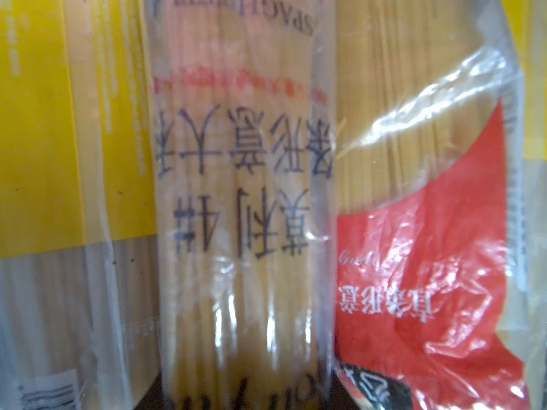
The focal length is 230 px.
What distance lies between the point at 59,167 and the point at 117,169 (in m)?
0.023

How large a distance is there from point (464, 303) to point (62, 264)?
0.154 m

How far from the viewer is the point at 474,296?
9.0 cm

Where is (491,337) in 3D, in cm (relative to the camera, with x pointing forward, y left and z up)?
(9.3, -7.6, -4.3)

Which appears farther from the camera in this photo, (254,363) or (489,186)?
(489,186)

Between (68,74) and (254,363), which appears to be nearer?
(254,363)

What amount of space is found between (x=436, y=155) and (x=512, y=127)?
23 millimetres

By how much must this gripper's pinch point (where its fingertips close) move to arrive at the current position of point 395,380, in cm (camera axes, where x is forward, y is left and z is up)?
(0.4, -6.0, -1.6)

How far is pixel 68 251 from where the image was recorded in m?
0.087

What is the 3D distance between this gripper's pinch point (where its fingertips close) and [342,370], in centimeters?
5.1

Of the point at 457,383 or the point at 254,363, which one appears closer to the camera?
the point at 254,363

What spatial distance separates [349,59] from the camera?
3.62 inches

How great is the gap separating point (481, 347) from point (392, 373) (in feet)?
0.102

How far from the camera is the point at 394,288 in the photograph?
96 mm

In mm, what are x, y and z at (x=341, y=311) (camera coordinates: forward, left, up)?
(106, -29, -43)

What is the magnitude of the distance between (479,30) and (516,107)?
2.7cm

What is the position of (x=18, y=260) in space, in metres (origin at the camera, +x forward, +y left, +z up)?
(0.083, 0.105, -0.022)

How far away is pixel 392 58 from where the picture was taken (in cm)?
8.9

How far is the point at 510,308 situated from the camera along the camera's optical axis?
9.3cm

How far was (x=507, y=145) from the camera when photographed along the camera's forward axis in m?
0.085

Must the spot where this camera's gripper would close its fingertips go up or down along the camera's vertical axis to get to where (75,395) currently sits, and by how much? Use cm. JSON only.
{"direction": "down", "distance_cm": 2.6}

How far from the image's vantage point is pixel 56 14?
8.6cm

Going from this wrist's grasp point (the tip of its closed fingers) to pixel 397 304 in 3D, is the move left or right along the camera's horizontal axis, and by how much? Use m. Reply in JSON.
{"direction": "right", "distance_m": 0.060}

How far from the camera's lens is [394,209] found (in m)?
0.093

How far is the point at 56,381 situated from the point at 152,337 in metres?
0.041
